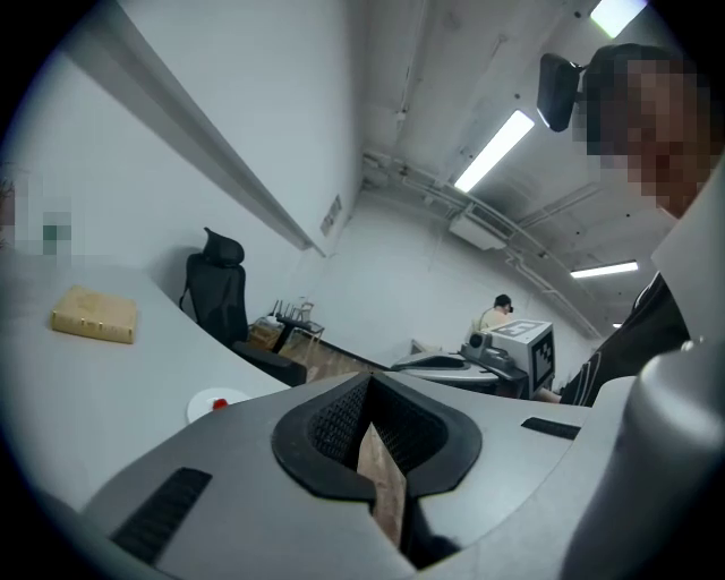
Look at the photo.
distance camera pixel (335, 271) about 2.90 metres
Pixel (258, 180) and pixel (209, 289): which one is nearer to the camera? pixel (209, 289)
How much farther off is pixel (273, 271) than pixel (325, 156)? about 0.36 metres
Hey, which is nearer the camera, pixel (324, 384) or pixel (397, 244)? pixel (324, 384)
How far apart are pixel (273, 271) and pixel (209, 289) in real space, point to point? about 1.10 metres
